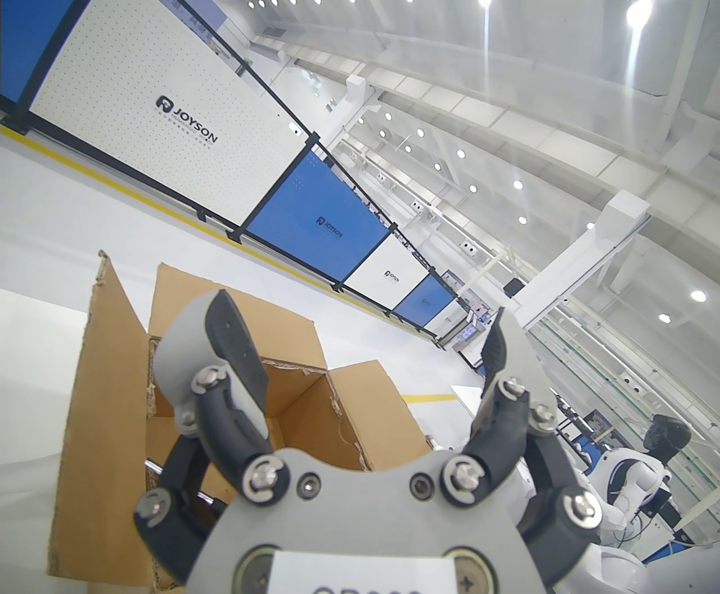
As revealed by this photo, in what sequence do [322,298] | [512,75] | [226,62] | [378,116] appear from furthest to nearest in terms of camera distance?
[378,116], [512,75], [322,298], [226,62]

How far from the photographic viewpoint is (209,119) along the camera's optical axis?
5.916 feet

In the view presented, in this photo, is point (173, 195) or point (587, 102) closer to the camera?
point (173, 195)

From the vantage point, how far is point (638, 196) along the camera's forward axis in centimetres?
549.2

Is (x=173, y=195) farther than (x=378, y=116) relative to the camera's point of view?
No

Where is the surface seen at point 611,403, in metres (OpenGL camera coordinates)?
(6.991, -3.035, -7.226)

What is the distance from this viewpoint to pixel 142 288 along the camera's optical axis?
52.61 inches

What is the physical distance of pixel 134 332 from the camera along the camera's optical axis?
0.830ft

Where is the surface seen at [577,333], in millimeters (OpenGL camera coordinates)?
(6370, -1097, -7879)

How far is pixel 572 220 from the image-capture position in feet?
23.358

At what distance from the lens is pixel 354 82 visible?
7.671 meters

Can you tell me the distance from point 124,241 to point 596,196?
9111 mm

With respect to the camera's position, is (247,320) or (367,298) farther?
(367,298)

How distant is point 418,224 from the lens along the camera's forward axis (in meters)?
8.363

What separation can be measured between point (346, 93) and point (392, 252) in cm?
707.3

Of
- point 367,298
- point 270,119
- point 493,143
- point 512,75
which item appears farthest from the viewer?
point 493,143

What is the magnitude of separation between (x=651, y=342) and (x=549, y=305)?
3.973m

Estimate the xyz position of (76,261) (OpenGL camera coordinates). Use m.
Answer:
(-1.338, 0.168, -1.156)

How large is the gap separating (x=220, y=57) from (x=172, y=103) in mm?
430

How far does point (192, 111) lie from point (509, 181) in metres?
8.526

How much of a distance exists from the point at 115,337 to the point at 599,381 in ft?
34.065

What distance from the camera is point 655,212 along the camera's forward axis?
523.1cm

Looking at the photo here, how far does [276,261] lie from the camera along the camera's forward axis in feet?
9.349
